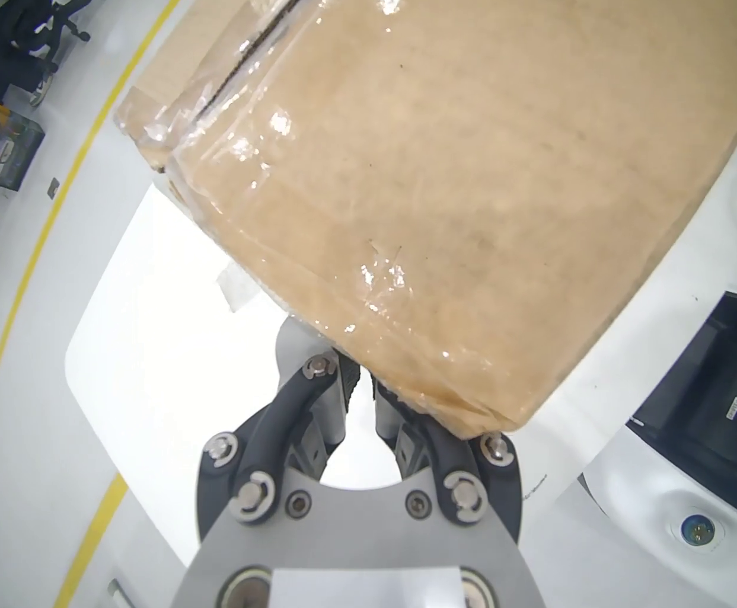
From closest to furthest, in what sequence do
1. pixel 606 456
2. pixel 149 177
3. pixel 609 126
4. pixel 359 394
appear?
pixel 609 126 < pixel 359 394 < pixel 606 456 < pixel 149 177

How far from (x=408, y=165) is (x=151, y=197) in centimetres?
46.8

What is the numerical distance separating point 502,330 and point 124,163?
1.908 m

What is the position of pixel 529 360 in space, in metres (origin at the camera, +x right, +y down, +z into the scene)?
(0.038, 0.013, 0.067)

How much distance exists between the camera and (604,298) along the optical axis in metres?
0.064

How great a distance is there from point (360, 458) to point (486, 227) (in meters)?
0.263

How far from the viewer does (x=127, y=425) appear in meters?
0.369

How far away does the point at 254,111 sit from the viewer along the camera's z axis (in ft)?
0.253

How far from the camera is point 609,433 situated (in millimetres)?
214

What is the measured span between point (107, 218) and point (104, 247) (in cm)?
14.6

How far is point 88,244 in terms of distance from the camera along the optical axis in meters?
1.353

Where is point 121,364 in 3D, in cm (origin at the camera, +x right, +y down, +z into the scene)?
(-35.3, 8.6, 38.1)

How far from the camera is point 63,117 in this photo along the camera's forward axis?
1.544 m

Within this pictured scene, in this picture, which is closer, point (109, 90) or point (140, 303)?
point (140, 303)

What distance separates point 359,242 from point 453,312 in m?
0.029

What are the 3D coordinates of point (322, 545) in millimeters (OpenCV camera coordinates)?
(-9, 46, 51)

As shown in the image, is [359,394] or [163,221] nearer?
[359,394]

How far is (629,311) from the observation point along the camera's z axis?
0.713 ft

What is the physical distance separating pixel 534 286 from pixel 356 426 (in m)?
0.244

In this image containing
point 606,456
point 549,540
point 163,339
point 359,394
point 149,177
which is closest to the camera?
point 359,394

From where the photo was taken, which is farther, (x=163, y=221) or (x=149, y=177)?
(x=149, y=177)

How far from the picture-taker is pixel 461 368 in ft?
0.225

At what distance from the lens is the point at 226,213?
0.077 meters
